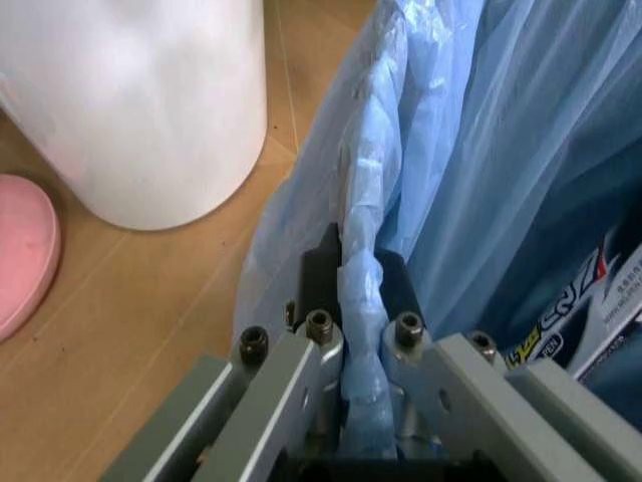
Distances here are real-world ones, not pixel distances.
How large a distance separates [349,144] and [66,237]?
550mm

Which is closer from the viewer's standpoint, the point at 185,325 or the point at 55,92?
the point at 55,92

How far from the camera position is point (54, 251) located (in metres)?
0.460

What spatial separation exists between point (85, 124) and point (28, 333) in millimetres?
252

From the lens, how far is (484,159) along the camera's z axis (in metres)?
0.188

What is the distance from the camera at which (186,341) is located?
44.7cm

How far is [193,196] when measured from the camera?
1.543 ft

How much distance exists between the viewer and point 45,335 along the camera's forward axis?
0.438m

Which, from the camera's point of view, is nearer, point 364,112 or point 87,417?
point 364,112

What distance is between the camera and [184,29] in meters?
0.316

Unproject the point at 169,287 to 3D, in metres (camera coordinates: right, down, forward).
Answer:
(-0.219, 0.049, 0.472)

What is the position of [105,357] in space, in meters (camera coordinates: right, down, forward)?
(-0.287, 0.116, 0.433)

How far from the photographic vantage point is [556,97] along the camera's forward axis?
0.172m

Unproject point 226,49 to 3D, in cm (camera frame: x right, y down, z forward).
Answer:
(-10.6, -16.3, 36.7)

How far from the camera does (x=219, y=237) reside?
50.6cm

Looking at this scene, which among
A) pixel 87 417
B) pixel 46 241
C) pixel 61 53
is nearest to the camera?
pixel 61 53

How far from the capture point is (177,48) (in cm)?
32.3

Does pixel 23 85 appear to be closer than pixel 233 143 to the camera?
Yes

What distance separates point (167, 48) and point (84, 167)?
0.185m

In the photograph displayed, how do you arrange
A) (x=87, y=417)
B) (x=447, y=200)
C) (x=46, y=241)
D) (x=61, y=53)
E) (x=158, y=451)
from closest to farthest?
(x=158, y=451), (x=447, y=200), (x=61, y=53), (x=87, y=417), (x=46, y=241)

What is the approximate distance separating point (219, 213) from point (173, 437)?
0.477 m

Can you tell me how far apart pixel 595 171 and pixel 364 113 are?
167mm

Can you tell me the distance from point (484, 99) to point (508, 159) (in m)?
0.035
